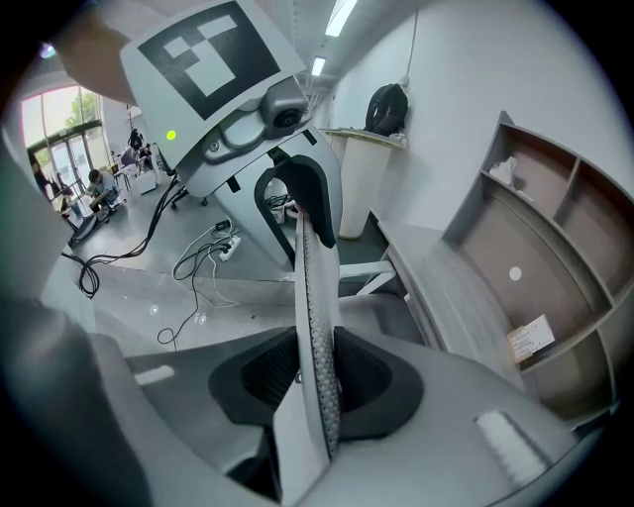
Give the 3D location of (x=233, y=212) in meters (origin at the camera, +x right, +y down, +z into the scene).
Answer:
(-0.056, -0.027, 0.091)

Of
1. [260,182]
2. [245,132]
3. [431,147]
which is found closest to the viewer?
[245,132]

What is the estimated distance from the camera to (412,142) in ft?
2.745

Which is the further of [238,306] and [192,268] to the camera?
[238,306]

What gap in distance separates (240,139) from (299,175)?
0.065 meters

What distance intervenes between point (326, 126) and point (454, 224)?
477.7 cm

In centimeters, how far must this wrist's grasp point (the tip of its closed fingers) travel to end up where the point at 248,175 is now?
11.2

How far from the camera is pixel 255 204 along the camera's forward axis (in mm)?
95

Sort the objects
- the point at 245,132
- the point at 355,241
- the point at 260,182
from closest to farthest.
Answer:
the point at 245,132, the point at 260,182, the point at 355,241

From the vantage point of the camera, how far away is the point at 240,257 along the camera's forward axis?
906 millimetres

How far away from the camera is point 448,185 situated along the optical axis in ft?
2.062

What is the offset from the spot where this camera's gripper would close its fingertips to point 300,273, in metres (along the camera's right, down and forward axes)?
(-0.006, -0.036, 0.014)

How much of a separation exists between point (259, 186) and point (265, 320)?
1007 millimetres

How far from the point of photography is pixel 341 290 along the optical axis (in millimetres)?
897

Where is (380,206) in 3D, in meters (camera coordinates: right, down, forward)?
(0.605, -0.441, 1.330)

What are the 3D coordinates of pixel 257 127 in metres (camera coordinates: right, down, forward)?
(-0.036, -0.075, 0.070)

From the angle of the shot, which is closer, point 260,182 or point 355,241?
point 260,182

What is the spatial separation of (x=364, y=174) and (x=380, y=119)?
2.064 feet

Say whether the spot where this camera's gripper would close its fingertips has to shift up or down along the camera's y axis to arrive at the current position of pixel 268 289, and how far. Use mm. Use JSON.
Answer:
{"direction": "down", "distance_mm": 170}

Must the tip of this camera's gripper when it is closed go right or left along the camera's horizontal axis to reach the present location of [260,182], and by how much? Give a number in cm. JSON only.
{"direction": "left", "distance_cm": 3.2}

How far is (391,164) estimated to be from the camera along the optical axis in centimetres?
111.5

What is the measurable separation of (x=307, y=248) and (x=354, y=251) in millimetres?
1015

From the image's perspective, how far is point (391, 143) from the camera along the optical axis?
72.4 cm

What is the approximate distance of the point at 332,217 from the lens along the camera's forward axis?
12.9 centimetres

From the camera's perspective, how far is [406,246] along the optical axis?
1.588 ft

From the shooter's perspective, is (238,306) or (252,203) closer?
(252,203)

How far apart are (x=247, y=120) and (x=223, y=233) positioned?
1202 millimetres
